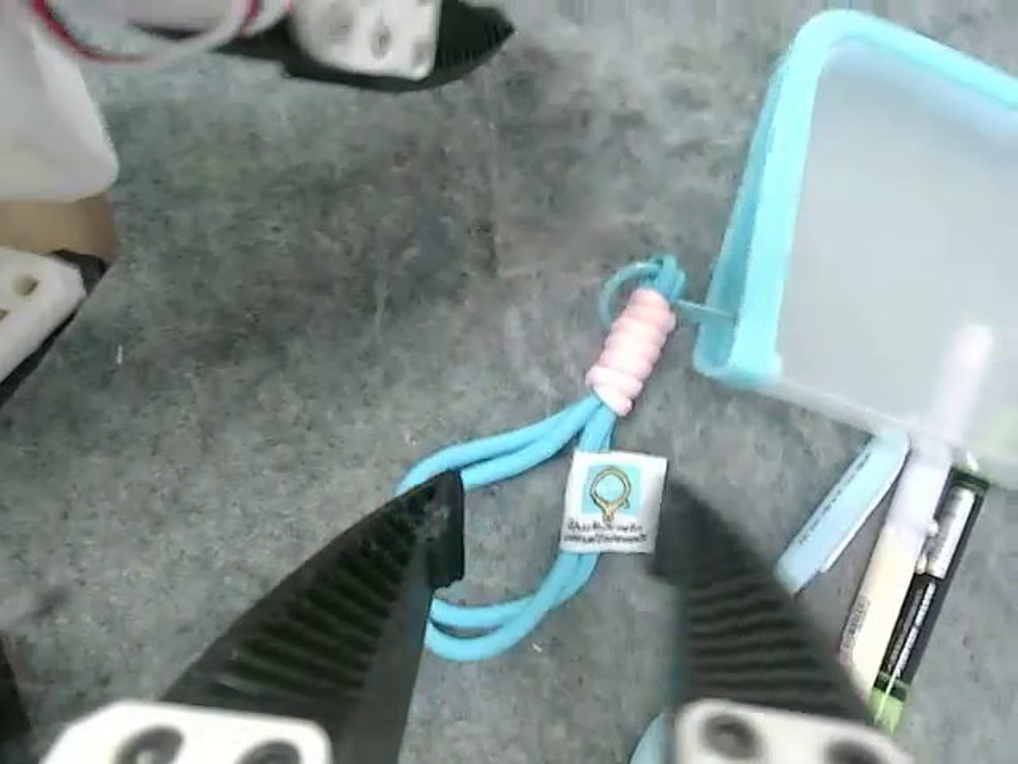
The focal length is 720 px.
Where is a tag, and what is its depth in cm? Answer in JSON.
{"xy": [613, 506], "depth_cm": 20.8}
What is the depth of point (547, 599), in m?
0.20
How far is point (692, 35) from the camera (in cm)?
22.1
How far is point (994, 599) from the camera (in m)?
0.24
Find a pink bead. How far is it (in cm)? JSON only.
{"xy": [635, 352], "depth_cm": 20.7}
